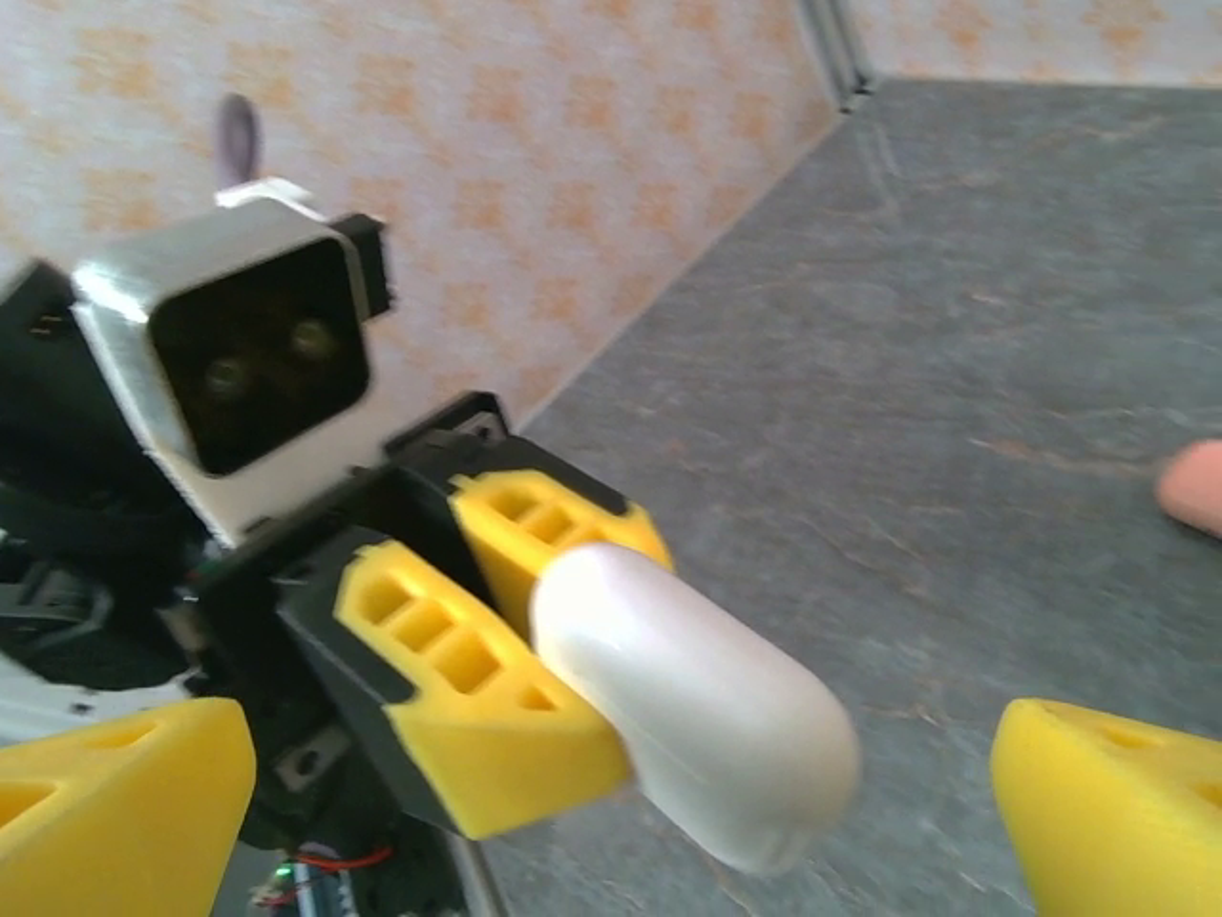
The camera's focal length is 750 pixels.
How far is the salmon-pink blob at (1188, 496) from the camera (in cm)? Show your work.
Actual span ≈ 3.8 cm
Edges: (1188, 447), (1188, 524)
Span in the image = 524 - 447 = 77 px
Distance = focal length * actual span / span in the image = 750 * 3.8 / 77 = 37.0 cm
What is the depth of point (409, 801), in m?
0.15
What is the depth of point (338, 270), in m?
0.14
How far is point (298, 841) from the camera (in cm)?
44.9
